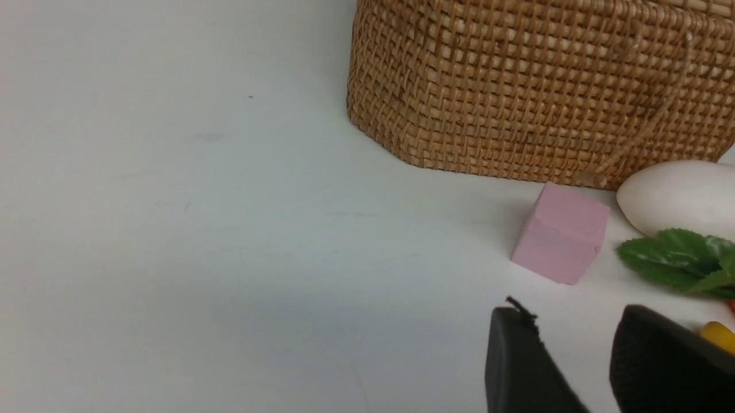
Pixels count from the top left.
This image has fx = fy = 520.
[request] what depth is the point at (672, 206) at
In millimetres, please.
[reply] I'd say 276 mm.
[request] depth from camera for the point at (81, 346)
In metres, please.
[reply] Looks like 0.197 m.
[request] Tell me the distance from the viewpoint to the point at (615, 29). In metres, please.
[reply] Roughly 0.258 m from the viewpoint.
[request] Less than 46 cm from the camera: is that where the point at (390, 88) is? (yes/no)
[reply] Yes
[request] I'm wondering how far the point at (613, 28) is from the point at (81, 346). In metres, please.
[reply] I get 0.276 m.
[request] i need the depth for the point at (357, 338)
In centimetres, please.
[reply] Its depth is about 21.9 cm.
